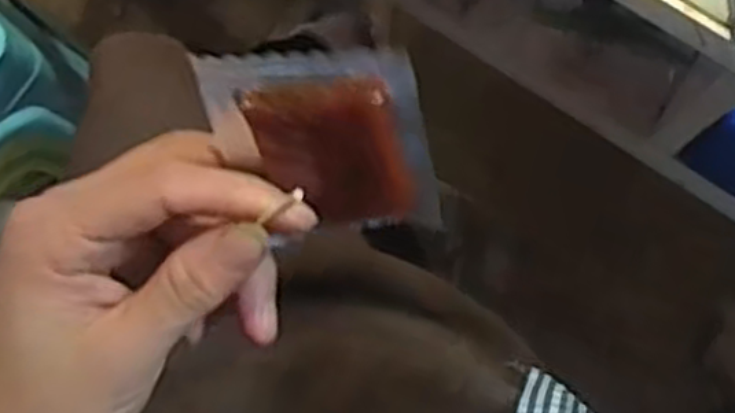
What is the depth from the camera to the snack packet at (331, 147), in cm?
26.5
